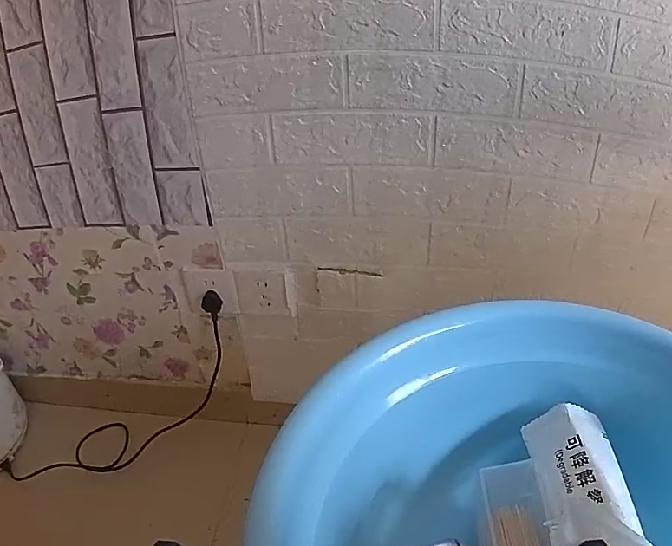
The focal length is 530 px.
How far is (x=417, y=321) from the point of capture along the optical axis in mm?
248

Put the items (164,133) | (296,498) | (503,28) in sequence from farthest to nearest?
(164,133)
(503,28)
(296,498)

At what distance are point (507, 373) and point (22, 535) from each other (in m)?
1.001

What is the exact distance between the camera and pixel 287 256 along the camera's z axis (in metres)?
0.760

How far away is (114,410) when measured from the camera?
1.038m

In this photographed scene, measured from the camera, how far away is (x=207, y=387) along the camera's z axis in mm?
961

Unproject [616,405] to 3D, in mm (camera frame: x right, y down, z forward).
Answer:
(146, 63, 245)

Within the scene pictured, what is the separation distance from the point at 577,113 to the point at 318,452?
1.759 feet

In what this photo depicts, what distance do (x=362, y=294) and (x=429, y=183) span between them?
0.203m

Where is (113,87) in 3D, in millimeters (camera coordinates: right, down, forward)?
(-290, -258, 635)

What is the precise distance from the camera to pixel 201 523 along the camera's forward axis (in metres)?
0.840

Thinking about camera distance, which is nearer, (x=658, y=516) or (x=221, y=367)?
(x=658, y=516)

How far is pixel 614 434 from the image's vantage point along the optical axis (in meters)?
0.246

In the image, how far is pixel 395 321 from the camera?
31.43 inches

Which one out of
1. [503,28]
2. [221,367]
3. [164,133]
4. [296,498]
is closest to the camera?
[296,498]

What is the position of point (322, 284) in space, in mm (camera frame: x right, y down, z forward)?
(-20, 17, 780)

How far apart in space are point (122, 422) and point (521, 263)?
826 mm

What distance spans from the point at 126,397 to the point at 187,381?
0.159 m

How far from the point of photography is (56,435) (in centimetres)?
99.7

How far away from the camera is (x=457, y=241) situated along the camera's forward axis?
70.3 cm

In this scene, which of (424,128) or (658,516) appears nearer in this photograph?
(658,516)

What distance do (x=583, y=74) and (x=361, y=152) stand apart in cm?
28.2

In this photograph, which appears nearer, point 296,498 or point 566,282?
point 296,498
